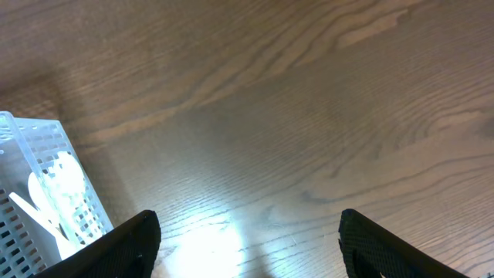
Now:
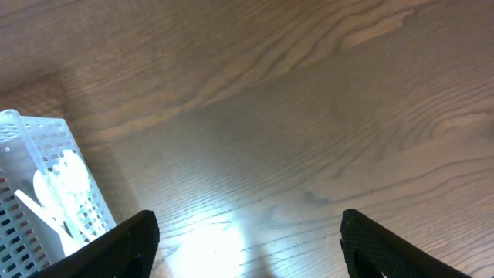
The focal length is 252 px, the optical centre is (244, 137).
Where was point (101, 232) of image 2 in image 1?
[97, 233]
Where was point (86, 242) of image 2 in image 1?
[83, 244]
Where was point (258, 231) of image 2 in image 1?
[255, 231]
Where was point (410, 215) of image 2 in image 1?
[406, 213]
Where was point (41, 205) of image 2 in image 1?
[36, 208]
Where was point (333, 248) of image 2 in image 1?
[330, 247]
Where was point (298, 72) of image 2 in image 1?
[294, 71]
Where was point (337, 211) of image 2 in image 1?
[334, 210]
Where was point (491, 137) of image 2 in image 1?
[485, 135]
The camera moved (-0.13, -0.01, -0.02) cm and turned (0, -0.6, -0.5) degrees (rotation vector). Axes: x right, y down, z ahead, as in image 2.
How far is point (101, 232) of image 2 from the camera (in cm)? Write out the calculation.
In image 1: (97, 233)
Lens distortion: small
Corrected for the turn = (97, 233) rotated by (0, 0.6, 0.5) degrees = (100, 231)
Shift in x = 100 - 101 = -1 px, too small to triangulate
Estimated depth ≈ 33.7 cm
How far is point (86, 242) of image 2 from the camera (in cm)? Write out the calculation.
In image 1: (83, 244)
Lens distortion: small
Corrected for the turn = (83, 244) rotated by (0, 0.6, 0.5) degrees = (86, 242)
Shift in x = 86 - 86 = 0 px, too small to triangulate
Estimated depth ≈ 29.4 cm
